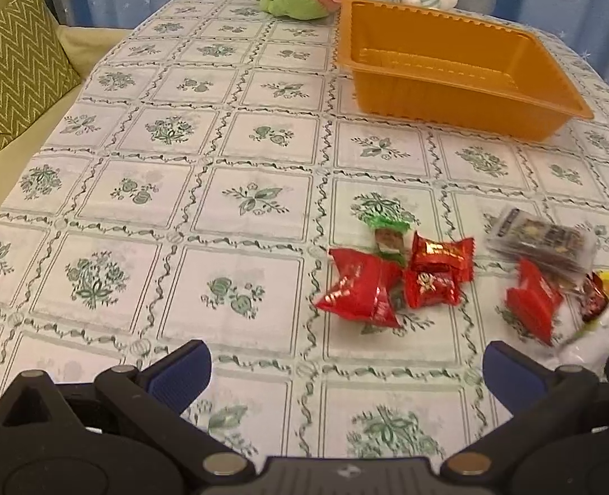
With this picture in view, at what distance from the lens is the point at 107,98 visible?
409 millimetres

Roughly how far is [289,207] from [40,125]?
3.357 ft

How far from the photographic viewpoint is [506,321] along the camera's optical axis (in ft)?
0.845

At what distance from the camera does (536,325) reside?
0.765 feet

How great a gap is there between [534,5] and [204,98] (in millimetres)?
793

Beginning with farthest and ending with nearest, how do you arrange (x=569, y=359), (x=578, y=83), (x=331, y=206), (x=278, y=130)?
1. (x=578, y=83)
2. (x=278, y=130)
3. (x=331, y=206)
4. (x=569, y=359)

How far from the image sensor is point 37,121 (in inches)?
38.41

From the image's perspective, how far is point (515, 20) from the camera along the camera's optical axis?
2.536 ft

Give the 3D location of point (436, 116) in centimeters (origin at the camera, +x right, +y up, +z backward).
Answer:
(13.2, 13.4, -39.6)

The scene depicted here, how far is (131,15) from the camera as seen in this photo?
1.084 metres

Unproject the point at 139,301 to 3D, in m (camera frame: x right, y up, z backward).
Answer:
(-0.108, -0.035, -0.256)

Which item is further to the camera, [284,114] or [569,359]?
[284,114]

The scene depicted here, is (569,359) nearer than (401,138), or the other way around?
(569,359)

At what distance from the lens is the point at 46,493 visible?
47 millimetres

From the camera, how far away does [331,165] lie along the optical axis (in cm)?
35.4

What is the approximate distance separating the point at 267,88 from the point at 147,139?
0.144 metres

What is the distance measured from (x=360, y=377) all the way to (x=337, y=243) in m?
0.102

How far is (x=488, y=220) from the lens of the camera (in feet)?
1.050

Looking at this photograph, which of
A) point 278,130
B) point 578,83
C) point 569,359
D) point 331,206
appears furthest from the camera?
point 578,83

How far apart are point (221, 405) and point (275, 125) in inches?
10.45

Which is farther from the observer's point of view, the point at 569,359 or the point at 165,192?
the point at 165,192

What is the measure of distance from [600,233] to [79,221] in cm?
45.2

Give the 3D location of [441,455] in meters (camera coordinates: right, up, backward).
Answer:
(0.073, -0.115, -0.200)
